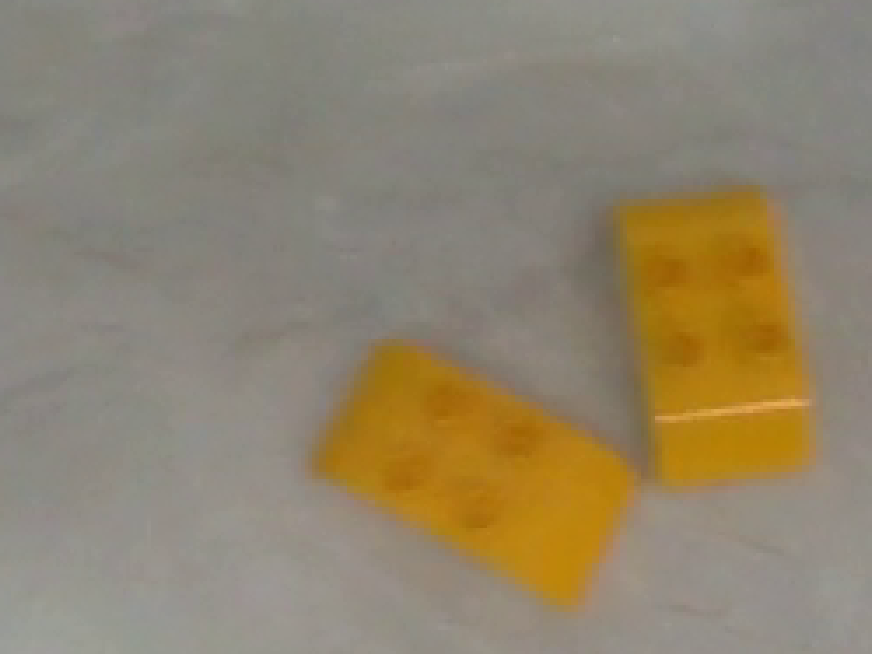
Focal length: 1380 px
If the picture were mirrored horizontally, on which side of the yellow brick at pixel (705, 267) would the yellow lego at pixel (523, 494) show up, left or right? right
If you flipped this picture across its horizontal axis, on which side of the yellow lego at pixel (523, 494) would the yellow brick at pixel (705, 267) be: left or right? right
